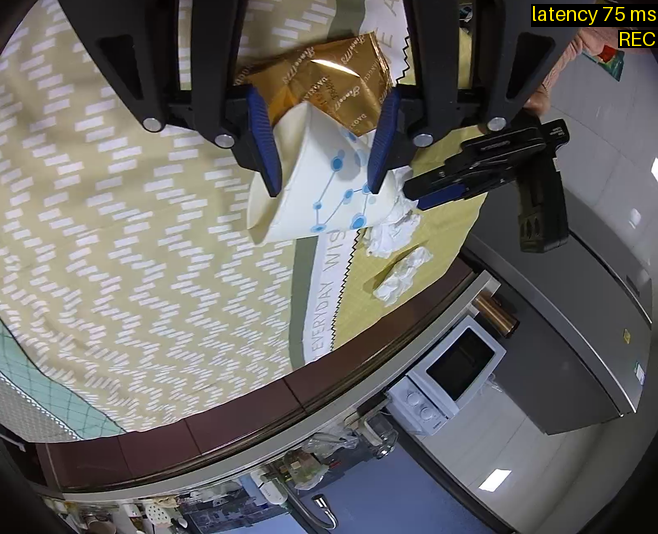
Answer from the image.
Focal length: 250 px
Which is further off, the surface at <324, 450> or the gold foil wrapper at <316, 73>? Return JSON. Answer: {"result": "surface at <324, 450>"}
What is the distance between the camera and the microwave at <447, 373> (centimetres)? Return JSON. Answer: {"result_cm": 75.4}
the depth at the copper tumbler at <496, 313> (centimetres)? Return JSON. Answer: {"result_cm": 72.1}
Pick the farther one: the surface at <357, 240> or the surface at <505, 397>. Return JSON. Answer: {"result": "surface at <505, 397>"}
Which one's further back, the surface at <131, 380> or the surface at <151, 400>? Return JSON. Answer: {"result": "surface at <151, 400>"}
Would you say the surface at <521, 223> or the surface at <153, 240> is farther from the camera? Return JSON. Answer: {"result": "surface at <521, 223>"}
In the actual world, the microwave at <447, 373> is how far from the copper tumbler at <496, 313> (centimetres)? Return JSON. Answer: {"result_cm": 27.5}
